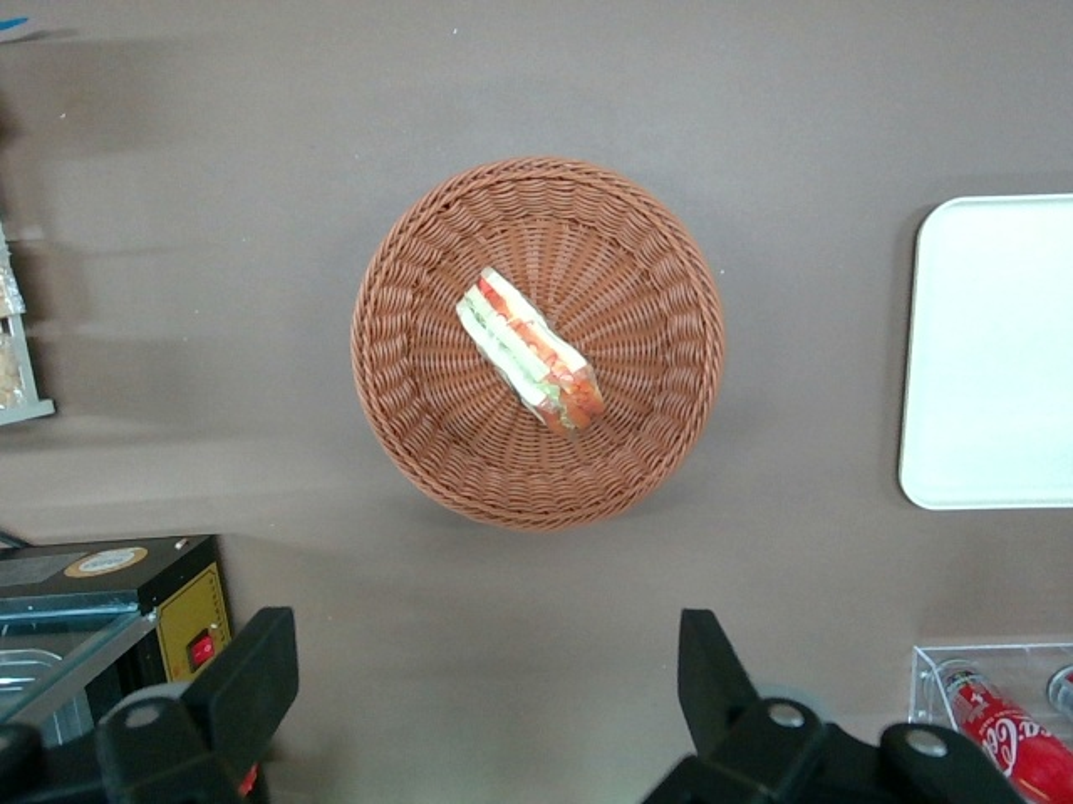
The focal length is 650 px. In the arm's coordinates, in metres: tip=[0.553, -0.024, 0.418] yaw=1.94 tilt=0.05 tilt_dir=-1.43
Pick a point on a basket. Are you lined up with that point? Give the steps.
Basket: pixel (616, 275)
Going straight down, the gripper lands at: (541, 420)
Offset right in the picture ≈ 0.059 m
Offset up in the picture ≈ 0.104 m
Picture right, in the arm's axes = (cos(yaw), sin(yaw)) = (cos(1.94), sin(1.94)) = (-0.361, 0.933)
Picture up, in the arm's axes = (-sin(yaw), cos(yaw)) = (-0.933, -0.361)
Move = offset right × picture right + offset up × picture up = 0.059 × (-0.361, 0.933) + 0.104 × (-0.933, -0.361) = (-0.118, 0.018) m
Target = tip + move = (0.553, -0.024) + (-0.118, 0.018) = (0.435, -0.006) m
Length of the move = √((-0.118)² + 0.018²) = 0.119 m
Lined up (within 0.02 m)? 0.119 ≥ 0.02, so no
